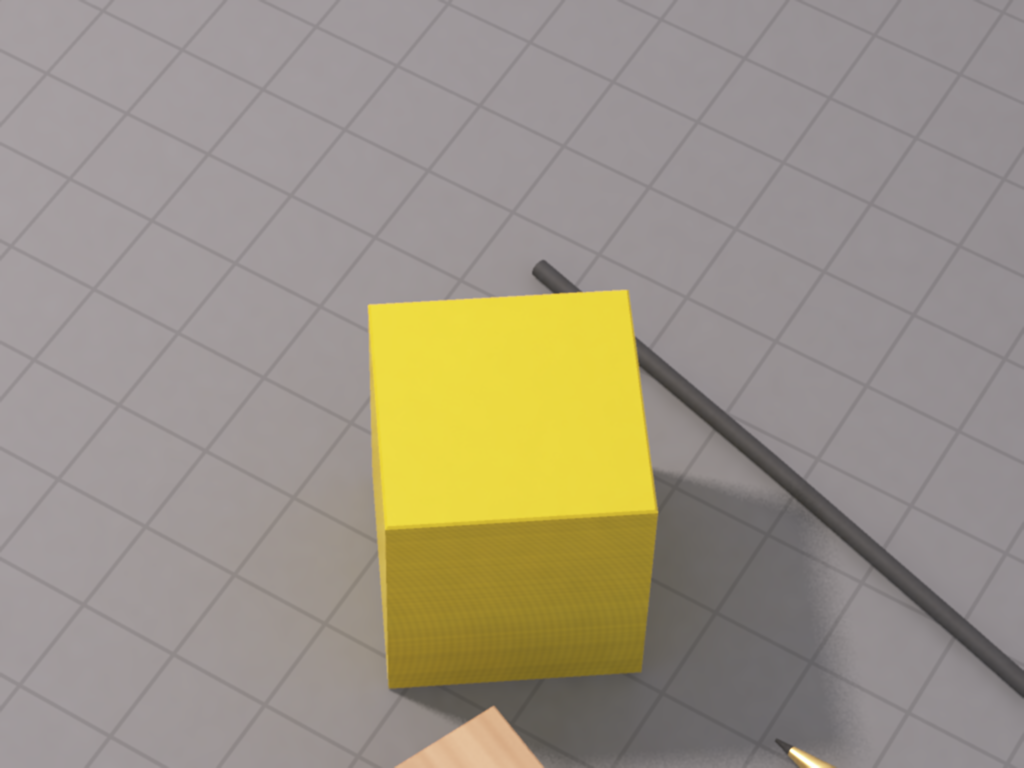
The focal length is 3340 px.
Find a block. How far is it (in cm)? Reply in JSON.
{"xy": [510, 488], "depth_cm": 68.6}
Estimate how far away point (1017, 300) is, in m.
0.798
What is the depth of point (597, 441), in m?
0.693
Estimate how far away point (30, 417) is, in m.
0.773
